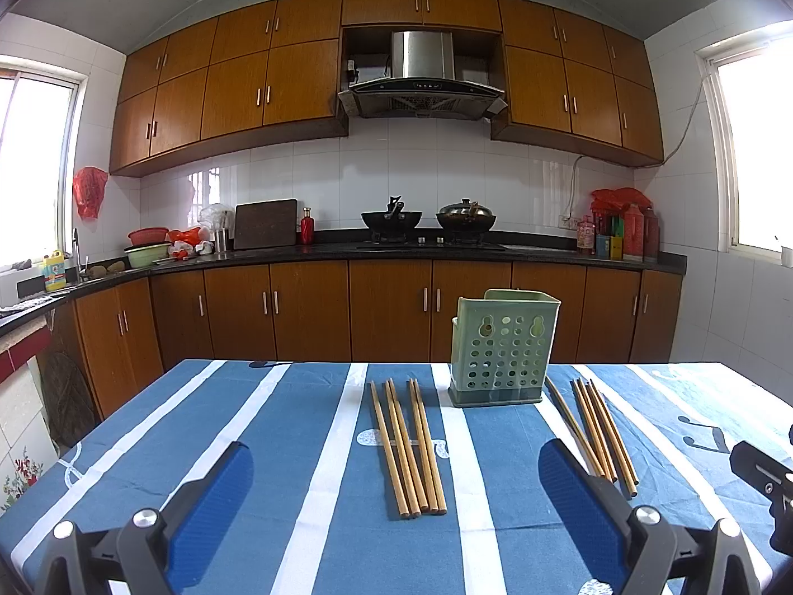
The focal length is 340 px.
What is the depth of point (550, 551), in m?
0.210
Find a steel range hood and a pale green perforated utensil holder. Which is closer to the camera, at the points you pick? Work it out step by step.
Steel range hood: at (422, 89), depth ≈ 133.0 cm
Pale green perforated utensil holder: at (503, 334), depth ≈ 40.2 cm
Comparison: 40.2 < 133.0
Closer: pale green perforated utensil holder
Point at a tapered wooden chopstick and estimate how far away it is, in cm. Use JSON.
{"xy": [382, 427], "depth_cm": 37.9}
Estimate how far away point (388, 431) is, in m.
0.381
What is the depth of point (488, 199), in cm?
191.0
